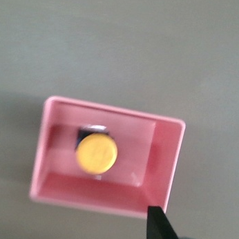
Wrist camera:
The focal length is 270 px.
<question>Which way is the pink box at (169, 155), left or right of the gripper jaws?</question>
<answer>Right.</answer>
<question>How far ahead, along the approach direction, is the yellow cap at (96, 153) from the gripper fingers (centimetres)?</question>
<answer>About 9.7 centimetres.</answer>
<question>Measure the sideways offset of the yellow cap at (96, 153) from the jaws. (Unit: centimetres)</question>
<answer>1.9 centimetres to the right.</answer>
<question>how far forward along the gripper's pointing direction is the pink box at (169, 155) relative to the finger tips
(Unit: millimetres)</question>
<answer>About 129 millimetres.</answer>
